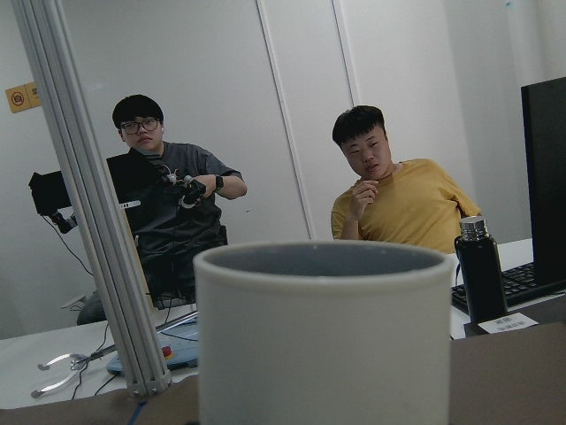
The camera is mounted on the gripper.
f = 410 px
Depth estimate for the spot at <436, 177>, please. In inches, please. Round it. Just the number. 61
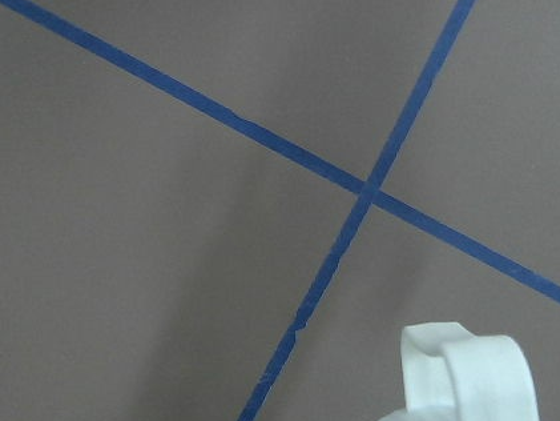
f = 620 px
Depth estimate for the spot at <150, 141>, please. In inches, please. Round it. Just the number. 16
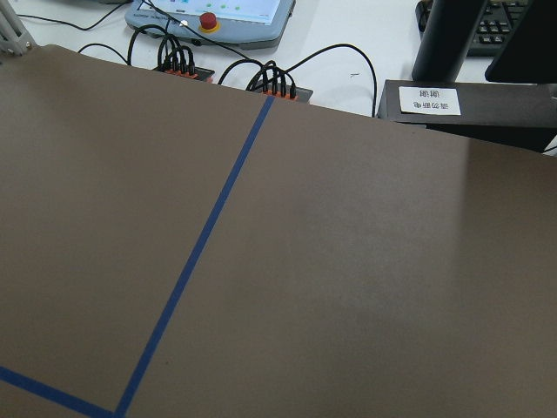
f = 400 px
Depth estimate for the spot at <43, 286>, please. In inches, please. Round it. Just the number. 16
